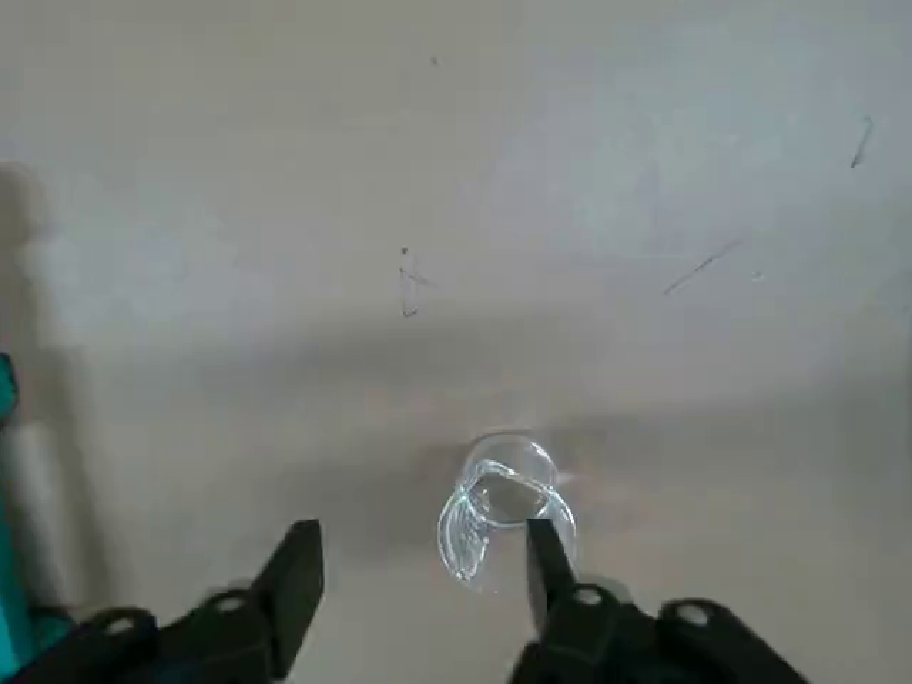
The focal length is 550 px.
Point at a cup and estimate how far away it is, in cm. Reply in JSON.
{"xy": [499, 509], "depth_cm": 25.6}
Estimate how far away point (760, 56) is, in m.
0.22
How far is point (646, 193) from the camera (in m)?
0.23
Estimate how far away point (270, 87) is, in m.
0.24
